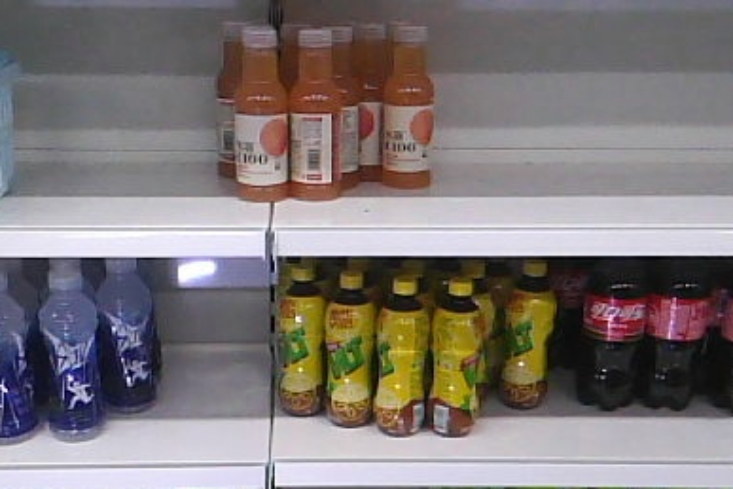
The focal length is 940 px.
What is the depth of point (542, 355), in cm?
125.9
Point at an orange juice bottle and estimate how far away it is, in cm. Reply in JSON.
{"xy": [408, 126], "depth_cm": 118.0}
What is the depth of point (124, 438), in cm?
120.9
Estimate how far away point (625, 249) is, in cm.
105.3
